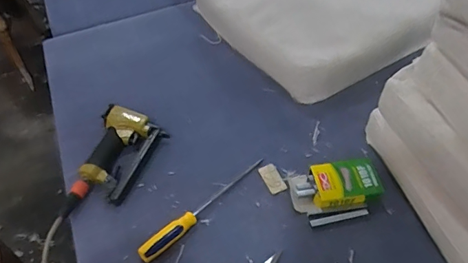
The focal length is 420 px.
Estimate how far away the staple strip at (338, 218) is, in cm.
73.3
